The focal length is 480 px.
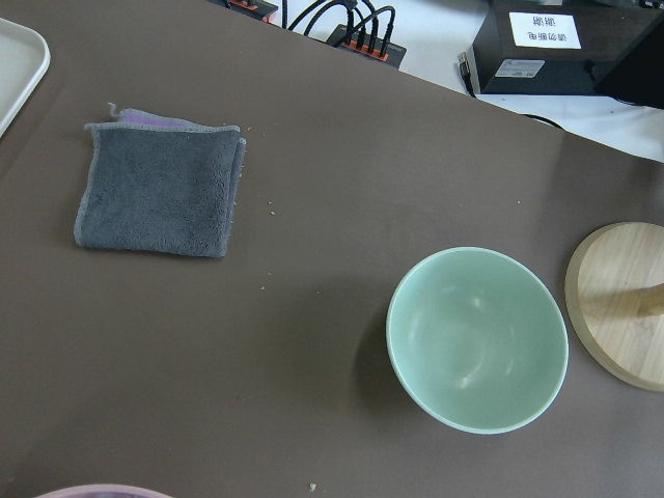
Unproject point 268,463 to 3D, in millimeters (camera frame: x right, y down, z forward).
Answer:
(-49, 162, 359)

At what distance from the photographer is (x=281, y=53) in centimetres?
47.8

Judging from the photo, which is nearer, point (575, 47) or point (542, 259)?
point (542, 259)

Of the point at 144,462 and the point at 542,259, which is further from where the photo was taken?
the point at 542,259

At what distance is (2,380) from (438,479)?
33.9 cm

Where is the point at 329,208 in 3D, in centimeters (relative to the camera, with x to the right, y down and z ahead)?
(-0.3, -3.5, 43.0)

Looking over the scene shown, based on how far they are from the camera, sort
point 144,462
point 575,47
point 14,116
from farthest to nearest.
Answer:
1. point 575,47
2. point 14,116
3. point 144,462

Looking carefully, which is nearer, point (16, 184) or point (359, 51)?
point (16, 184)

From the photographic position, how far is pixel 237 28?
483 millimetres

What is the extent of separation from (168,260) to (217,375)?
0.104 metres

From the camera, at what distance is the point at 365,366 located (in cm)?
38.8

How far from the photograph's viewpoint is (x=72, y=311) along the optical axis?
1.252 feet

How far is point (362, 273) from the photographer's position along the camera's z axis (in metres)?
0.413

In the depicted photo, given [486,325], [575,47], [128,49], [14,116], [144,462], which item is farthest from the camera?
[575,47]

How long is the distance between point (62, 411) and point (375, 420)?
0.775 feet

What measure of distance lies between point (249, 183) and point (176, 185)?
62mm

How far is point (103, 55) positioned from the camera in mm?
459

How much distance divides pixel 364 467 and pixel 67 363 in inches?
9.50

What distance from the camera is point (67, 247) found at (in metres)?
0.398

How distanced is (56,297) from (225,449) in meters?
0.182

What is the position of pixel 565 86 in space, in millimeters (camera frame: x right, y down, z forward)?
(290, -200, 597)

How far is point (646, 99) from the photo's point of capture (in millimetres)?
457

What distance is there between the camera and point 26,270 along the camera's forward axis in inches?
15.32
